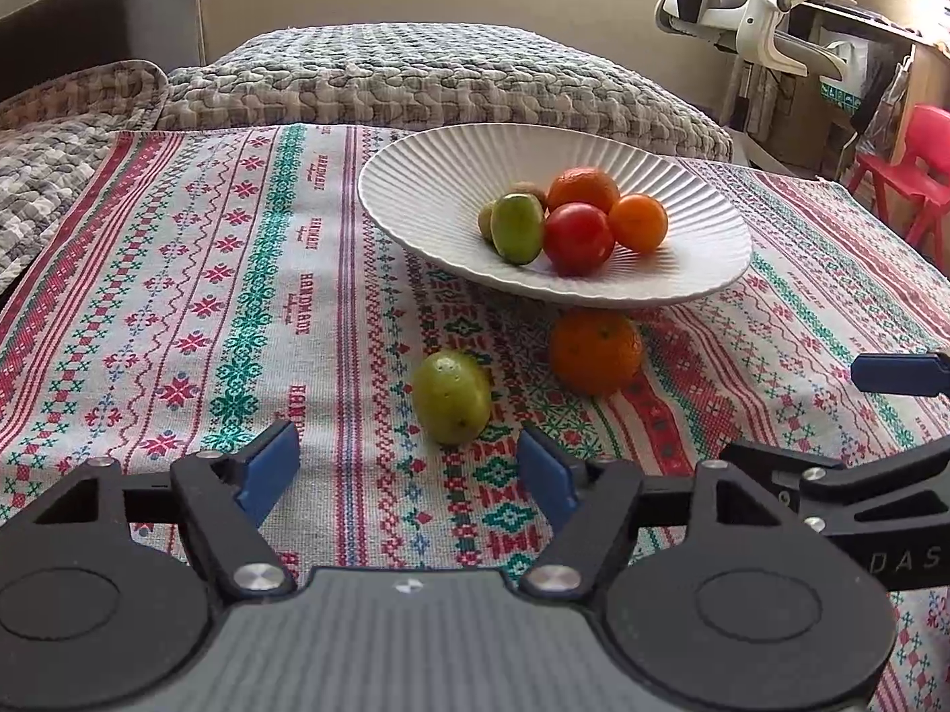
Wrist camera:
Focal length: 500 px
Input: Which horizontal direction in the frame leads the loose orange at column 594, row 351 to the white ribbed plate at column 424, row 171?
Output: left
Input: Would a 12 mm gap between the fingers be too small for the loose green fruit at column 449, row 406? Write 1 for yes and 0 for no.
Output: 1
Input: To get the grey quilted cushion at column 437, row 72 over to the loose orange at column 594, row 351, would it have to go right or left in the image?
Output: right
